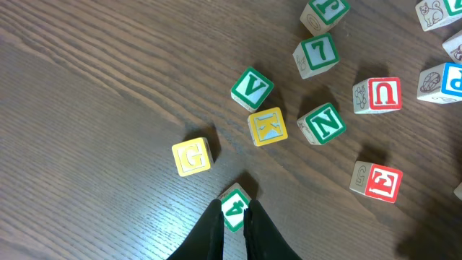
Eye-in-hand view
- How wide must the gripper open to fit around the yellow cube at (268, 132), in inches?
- Maybe 1.2 inches.
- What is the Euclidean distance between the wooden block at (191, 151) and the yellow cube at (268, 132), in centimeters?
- 7.3 centimeters
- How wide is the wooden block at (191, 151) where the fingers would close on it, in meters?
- Just about 0.033 meters.
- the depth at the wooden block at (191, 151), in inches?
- 8.5 inches or so.
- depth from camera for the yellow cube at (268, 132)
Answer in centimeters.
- It's about 21.4 centimeters away.
